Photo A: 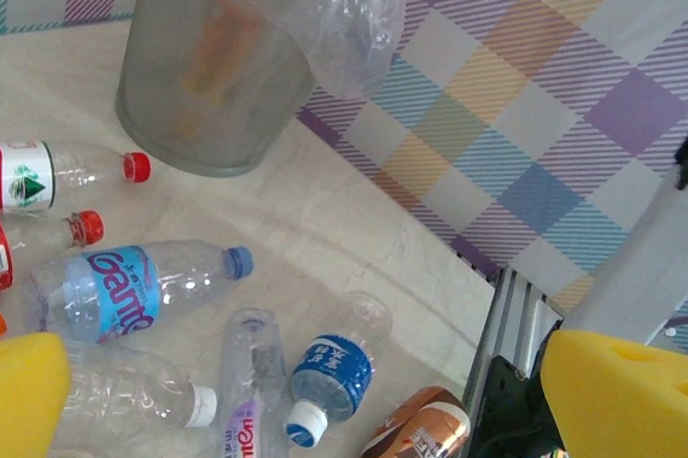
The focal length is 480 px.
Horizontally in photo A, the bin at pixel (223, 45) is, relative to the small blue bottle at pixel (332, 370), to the left.
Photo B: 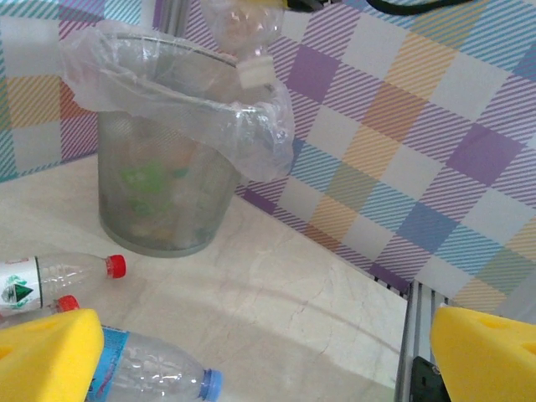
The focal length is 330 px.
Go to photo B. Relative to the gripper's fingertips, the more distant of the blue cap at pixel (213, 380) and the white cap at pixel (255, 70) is the blue cap.
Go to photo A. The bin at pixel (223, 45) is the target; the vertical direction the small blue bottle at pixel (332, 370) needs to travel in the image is up.
